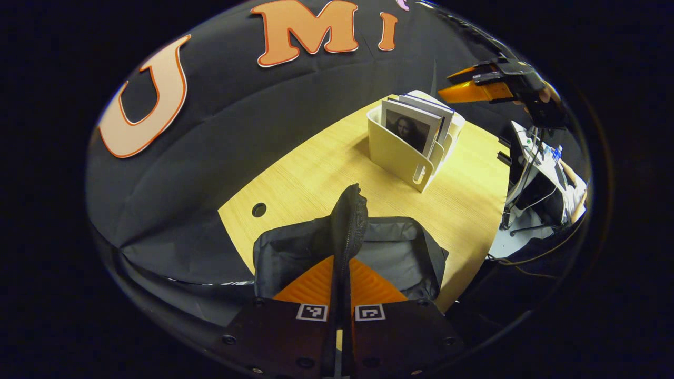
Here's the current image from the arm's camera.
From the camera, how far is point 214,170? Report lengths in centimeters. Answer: 42.0 cm from the camera.
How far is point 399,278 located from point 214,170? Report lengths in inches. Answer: Roughly 24.0 in.
